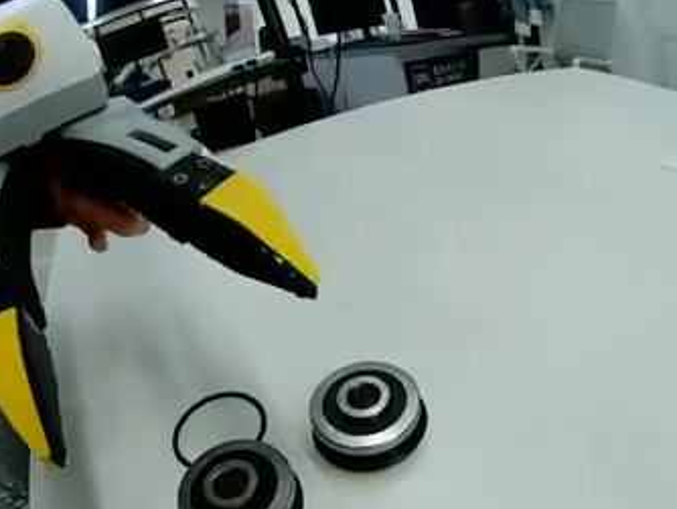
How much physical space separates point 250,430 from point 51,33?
184mm

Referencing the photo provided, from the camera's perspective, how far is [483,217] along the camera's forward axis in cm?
29.2

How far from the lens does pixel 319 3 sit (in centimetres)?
240.6

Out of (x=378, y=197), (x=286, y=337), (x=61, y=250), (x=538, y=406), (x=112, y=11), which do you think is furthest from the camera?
(x=112, y=11)

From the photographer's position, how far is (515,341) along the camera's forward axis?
0.612 feet

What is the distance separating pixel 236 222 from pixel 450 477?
11.3 centimetres

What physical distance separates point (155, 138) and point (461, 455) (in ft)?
0.54

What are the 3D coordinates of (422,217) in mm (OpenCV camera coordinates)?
(61, -27, 305)

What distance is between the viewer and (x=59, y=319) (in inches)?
10.94

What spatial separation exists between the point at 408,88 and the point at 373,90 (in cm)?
24.6

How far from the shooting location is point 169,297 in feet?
0.89

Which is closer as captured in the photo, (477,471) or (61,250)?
(477,471)

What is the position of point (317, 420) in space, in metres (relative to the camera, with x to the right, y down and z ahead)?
(-0.006, 0.058, 0.143)

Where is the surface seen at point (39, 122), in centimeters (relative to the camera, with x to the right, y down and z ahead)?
(-11.7, -6.1, 13.9)

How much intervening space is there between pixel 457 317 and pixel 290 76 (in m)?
0.72

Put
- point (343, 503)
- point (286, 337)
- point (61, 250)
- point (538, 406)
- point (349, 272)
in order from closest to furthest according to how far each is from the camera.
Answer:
1. point (343, 503)
2. point (538, 406)
3. point (286, 337)
4. point (349, 272)
5. point (61, 250)

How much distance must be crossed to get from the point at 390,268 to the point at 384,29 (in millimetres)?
2831

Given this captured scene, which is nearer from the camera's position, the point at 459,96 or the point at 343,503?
the point at 343,503

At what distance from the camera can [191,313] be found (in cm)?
24.9

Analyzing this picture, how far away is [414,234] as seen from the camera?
287 millimetres

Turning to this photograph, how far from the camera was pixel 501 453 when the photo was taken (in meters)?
0.14

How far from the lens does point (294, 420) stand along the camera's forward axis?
0.546 ft

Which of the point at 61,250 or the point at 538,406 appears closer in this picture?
the point at 538,406
